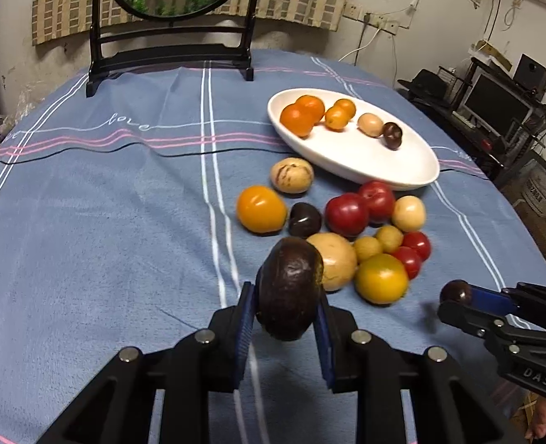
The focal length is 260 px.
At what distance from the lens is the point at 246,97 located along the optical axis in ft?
1.295

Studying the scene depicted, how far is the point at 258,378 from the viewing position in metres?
0.134

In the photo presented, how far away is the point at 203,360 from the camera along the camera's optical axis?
6.6 centimetres

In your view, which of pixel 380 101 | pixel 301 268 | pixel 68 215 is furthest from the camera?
pixel 380 101

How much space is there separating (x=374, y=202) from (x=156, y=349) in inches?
8.46

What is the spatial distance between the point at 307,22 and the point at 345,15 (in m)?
0.287

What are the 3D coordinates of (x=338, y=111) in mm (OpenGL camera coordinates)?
(92, 158, -333)

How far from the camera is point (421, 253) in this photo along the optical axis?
19.9cm

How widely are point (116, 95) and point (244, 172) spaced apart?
1.053 feet

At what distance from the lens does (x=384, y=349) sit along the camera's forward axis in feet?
0.213

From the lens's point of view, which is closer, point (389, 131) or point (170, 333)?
point (170, 333)

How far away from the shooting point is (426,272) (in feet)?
0.690

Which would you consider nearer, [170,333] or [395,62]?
[170,333]

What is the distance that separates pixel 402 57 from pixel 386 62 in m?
0.118

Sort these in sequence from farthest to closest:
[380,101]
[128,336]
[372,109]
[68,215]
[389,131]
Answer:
[380,101] > [372,109] > [389,131] > [68,215] > [128,336]

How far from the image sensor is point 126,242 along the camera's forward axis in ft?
0.592

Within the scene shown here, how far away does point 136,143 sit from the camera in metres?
0.249

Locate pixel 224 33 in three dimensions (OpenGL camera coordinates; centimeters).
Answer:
(-22.4, 84.2, -90.4)

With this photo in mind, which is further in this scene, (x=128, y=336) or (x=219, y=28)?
(x=219, y=28)

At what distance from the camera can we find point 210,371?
0.062 meters

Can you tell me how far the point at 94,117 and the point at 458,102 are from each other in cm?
180.0

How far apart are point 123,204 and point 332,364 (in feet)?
0.698

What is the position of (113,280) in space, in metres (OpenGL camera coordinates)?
(-0.117, -0.043, -0.157)
